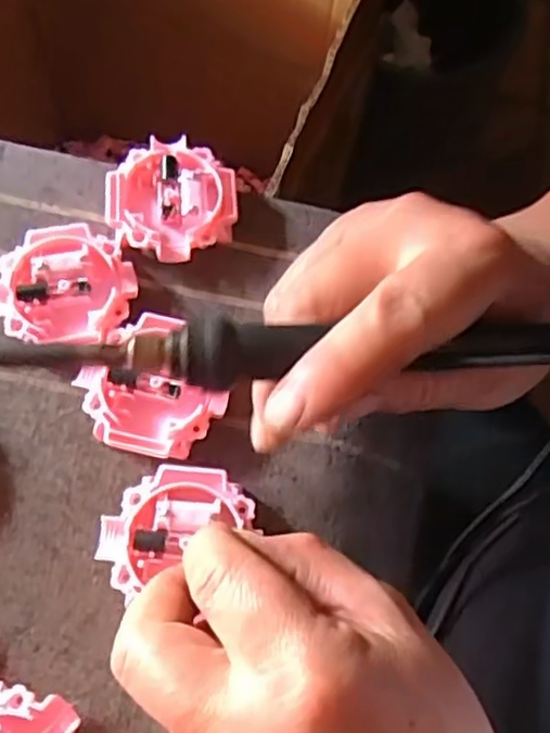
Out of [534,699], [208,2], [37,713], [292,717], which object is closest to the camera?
[292,717]

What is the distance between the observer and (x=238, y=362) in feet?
0.68

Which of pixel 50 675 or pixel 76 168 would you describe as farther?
pixel 76 168

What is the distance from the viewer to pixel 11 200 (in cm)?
30.7

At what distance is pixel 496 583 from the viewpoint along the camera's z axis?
0.37 metres

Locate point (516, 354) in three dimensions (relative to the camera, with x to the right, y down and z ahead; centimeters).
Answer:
(7.3, -0.4, 21.9)

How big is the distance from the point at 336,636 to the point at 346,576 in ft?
0.12

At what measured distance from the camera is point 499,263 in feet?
0.69

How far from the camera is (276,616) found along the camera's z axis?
0.635 ft

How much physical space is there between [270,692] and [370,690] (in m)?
0.03

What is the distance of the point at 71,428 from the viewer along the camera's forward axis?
0.904 ft

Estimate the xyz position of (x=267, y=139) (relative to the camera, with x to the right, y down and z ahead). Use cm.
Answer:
(-0.9, -28.0, 89.7)

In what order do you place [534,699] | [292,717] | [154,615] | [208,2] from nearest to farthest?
[292,717] < [154,615] < [534,699] < [208,2]

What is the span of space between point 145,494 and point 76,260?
0.10m

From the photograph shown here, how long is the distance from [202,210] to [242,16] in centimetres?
52.9

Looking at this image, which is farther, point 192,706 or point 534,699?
point 534,699

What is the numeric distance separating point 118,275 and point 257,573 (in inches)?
5.46

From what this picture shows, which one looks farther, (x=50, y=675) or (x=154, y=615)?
(x=50, y=675)

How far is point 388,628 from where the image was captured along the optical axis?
0.708 ft

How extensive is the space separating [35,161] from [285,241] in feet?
0.37

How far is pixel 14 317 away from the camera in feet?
0.91

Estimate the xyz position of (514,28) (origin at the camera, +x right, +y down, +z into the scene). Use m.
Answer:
(0.413, -0.581, 1.244)

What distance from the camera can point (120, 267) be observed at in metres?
0.29
